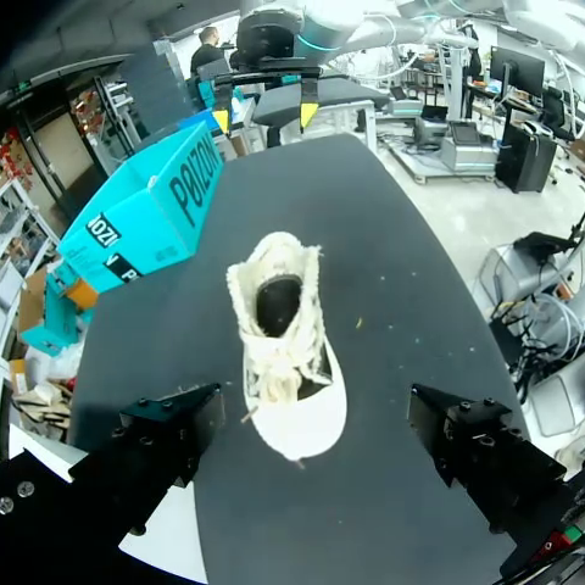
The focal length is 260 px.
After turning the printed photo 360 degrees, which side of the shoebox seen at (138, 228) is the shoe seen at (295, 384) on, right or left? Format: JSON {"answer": "right"}
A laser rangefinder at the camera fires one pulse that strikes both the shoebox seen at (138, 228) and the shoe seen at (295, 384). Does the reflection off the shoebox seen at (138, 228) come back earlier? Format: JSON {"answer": "no"}
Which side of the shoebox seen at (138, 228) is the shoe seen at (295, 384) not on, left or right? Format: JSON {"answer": "left"}
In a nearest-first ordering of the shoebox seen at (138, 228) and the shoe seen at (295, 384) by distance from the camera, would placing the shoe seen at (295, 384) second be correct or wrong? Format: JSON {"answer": "wrong"}
